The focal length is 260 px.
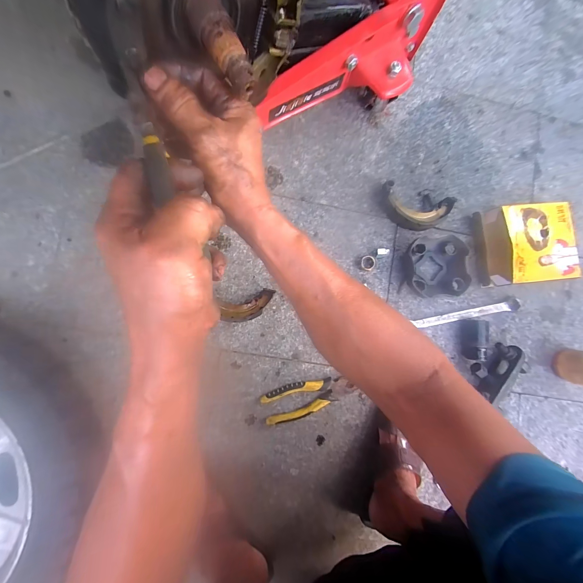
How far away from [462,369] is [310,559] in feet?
1.46

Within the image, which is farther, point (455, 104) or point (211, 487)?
point (455, 104)

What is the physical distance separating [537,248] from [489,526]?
0.56 meters

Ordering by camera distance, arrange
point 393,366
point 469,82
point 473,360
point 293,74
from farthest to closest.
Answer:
point 469,82 > point 473,360 > point 293,74 > point 393,366

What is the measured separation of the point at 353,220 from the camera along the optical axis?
0.52m

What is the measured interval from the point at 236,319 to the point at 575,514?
0.43m

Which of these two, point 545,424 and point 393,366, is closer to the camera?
point 393,366

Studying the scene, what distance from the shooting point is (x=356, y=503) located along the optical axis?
18.64 inches

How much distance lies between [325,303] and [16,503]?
0.56 m

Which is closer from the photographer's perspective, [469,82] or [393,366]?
[393,366]

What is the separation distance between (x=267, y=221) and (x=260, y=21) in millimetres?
164

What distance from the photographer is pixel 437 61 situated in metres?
0.55

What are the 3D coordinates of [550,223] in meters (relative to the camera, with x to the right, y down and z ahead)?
(0.513, -0.135, 0.521)

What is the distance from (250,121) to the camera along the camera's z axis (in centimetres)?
20.8

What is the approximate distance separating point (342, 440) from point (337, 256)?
0.35 m

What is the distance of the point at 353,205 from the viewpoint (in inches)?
20.45

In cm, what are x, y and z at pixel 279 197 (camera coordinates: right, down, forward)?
(-2.2, -17.9, 50.2)

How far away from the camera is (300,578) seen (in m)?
0.46

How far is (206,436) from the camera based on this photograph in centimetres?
46.8

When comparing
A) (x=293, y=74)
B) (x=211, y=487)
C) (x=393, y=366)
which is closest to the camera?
(x=393, y=366)

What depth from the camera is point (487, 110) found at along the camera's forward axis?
1.815 ft

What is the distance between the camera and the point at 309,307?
23.5 centimetres

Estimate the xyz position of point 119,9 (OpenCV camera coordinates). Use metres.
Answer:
(-0.101, -0.165, 0.155)
